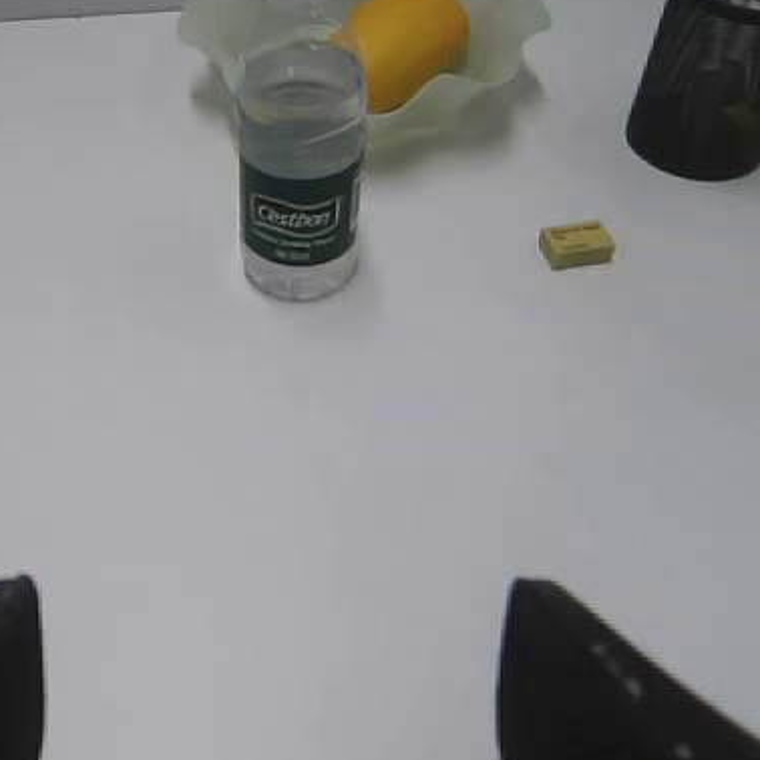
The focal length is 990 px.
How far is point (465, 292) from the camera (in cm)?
49.0
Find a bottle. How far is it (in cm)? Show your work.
Location: (300, 89)
Endpoints: (238, 118), (364, 118)
Size in pixels = 364 - 238 = 126 px
Actual size ≈ 5.4 cm
Depth = focal length * actual size / size in pixels = 990 * 5.4 / 126 = 42.4 cm
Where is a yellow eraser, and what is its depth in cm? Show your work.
Location: (582, 244)
Endpoints: (541, 250), (614, 239)
Size in pixels = sqrt((614 - 541)^2 + (250 - 239)^2) = 74 px
Actual size ≈ 3.6 cm
Depth = focal length * actual size / size in pixels = 990 * 3.6 / 74 = 48.2 cm
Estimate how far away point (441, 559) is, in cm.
38.3
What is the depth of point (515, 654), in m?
0.110
